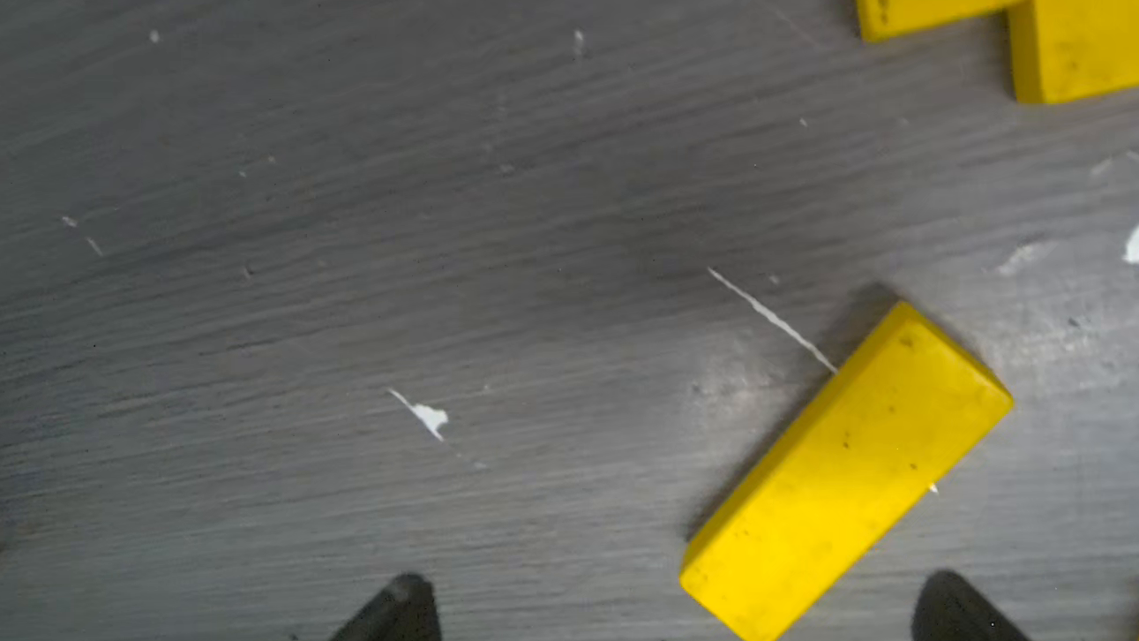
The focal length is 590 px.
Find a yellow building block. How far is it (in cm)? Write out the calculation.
Pixel: (910, 402)
Opposite edges: (722, 620), (959, 349)
Size in pixels = √((959 − 722)² + (620 − 349)²) = 360 px
Actual size ≈ 8.7 cm
Distance from the camera = focal length × actual size / size in pixels = 590 × 8.7 / 360 = 14.3 cm
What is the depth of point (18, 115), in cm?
18.0
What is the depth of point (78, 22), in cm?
16.9
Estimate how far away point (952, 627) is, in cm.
7.8
